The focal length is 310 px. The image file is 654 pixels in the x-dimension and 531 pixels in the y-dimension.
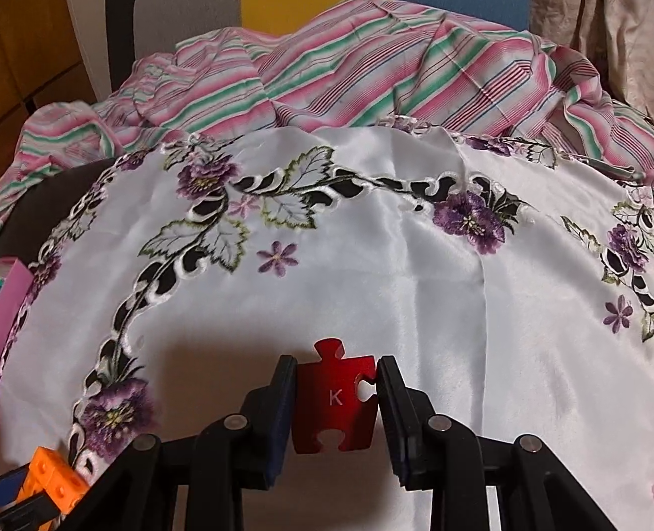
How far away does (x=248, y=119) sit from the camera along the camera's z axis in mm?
445

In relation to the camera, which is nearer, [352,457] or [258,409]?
[258,409]

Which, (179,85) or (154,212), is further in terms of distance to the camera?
(179,85)

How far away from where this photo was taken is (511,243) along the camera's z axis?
202mm

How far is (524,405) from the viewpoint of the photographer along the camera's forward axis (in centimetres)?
13.2

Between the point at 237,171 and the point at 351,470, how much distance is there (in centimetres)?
24.9

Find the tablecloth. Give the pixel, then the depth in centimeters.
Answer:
[388, 254], 19.9 centimeters

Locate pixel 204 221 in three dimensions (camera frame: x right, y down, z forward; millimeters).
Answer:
(-94, -34, 223)

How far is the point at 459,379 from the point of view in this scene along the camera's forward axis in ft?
0.482

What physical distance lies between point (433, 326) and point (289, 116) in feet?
1.303

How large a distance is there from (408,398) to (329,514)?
0.258 ft

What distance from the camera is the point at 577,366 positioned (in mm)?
141

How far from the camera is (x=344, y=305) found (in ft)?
0.581

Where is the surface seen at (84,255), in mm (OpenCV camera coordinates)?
(-219, -13, 213)

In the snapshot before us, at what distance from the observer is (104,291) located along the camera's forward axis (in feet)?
0.623

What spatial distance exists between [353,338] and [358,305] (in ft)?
0.070

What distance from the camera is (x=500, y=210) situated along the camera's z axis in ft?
0.678

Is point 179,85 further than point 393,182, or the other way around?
point 179,85
